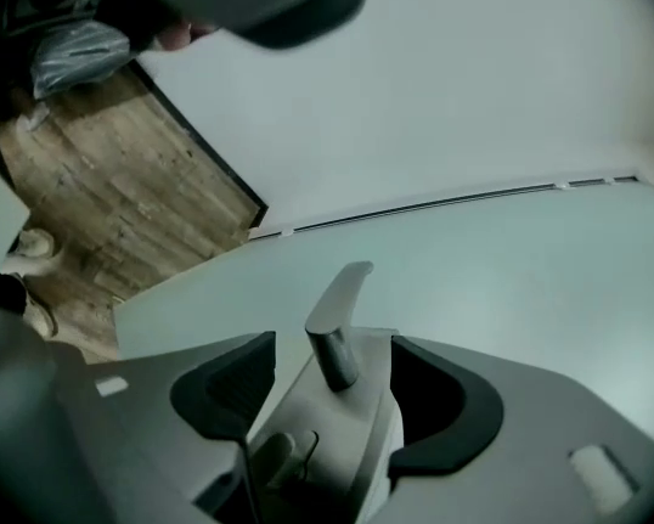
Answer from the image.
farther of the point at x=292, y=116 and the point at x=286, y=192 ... the point at x=286, y=192
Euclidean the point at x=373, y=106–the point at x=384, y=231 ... 49.3 centimeters
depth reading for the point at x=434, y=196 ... 62.9 centimeters
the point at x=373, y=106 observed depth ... 54.8 centimeters
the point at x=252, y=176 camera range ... 99.4 centimeters
